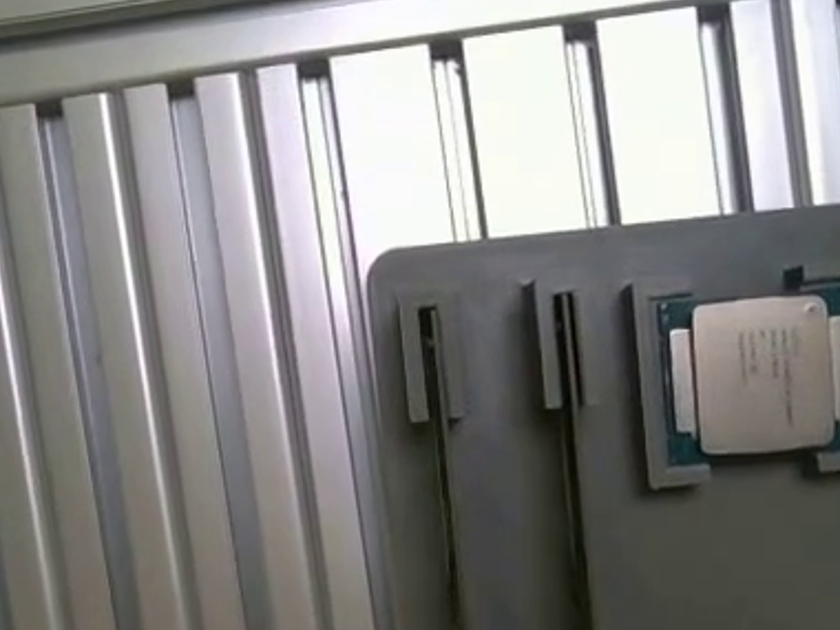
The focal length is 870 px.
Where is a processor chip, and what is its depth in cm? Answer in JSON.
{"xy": [761, 354], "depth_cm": 23.8}
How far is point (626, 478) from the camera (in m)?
0.254
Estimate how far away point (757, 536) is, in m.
0.254
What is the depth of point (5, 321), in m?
0.266
